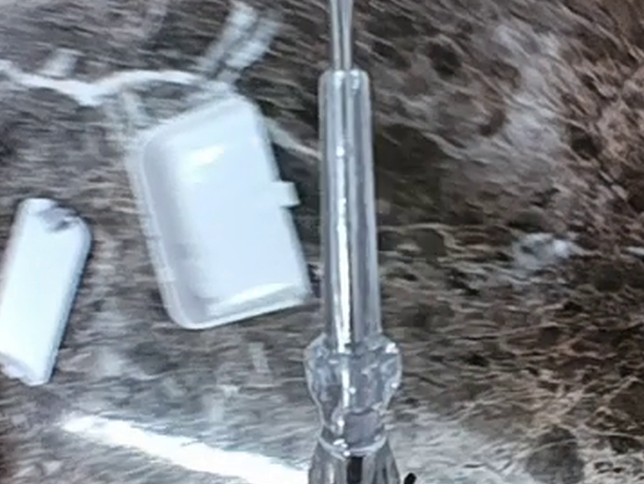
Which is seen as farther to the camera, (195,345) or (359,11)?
(195,345)

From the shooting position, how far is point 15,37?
18.7 centimetres

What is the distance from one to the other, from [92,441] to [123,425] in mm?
16

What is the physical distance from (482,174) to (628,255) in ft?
0.138

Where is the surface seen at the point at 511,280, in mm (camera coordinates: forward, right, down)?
(148, 47, 10)

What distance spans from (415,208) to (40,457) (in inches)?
6.16

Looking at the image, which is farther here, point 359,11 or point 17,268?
point 17,268

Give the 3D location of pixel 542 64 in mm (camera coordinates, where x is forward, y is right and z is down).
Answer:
(141, 54, -44)

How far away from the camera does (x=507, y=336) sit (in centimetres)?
14.9

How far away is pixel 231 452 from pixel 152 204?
2.93 inches

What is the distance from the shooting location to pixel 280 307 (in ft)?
0.541

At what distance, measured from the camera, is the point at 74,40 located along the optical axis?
0.179 metres

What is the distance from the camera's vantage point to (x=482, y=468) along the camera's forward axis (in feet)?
0.501

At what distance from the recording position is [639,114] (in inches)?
5.32

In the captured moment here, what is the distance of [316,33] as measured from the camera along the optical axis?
6.18 inches

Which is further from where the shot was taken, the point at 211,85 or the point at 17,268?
the point at 17,268

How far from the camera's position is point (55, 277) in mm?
182

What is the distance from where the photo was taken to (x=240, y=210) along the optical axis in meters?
0.163

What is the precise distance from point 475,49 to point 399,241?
5.2 centimetres

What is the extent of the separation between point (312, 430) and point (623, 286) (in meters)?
0.090

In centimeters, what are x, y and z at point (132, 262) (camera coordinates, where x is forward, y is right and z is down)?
(17.8, -5.6, 0.6)
